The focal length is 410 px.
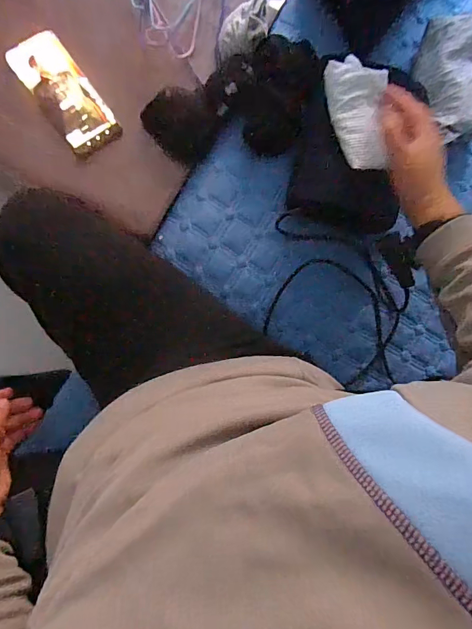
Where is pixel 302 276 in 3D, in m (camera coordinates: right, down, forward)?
(0.097, -0.055, 0.588)

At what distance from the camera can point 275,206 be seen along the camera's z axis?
58.0cm

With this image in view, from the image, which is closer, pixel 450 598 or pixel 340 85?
pixel 450 598

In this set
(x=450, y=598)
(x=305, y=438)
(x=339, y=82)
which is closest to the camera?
(x=450, y=598)

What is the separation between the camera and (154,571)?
0.706ft

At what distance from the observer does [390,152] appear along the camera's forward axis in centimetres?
47.2

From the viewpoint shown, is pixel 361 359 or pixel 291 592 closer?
pixel 291 592

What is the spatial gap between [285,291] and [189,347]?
157mm

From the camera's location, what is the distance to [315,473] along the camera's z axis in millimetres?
190

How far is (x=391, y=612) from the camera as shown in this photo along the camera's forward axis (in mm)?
145

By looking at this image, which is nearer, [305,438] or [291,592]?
[291,592]

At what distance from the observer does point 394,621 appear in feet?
0.468

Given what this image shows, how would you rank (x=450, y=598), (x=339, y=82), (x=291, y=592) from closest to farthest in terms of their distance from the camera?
(x=450, y=598)
(x=291, y=592)
(x=339, y=82)

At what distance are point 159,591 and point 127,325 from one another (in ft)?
1.302

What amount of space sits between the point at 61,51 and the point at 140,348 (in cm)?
41.3

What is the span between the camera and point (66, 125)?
0.563 m

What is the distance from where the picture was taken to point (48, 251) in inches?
20.98

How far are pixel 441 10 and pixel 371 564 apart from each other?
806 mm

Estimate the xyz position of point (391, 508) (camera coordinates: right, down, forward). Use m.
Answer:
(0.064, 0.080, 0.164)

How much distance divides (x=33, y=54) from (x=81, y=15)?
0.109m

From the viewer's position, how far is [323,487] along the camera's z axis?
184 mm

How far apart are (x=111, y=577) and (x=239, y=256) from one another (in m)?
0.425

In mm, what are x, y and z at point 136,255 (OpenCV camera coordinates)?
(-138, -82, 575)
